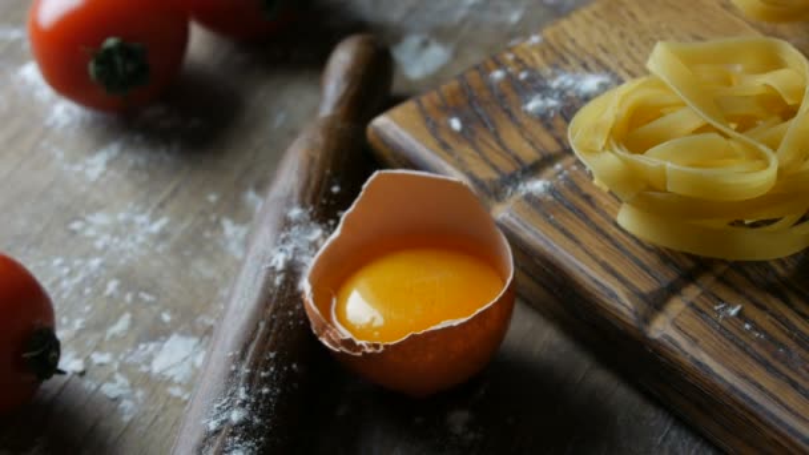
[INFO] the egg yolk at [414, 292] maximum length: 35 mm
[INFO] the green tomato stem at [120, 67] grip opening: 15 mm
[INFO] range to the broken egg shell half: 332 mm
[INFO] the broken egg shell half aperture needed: 44 mm
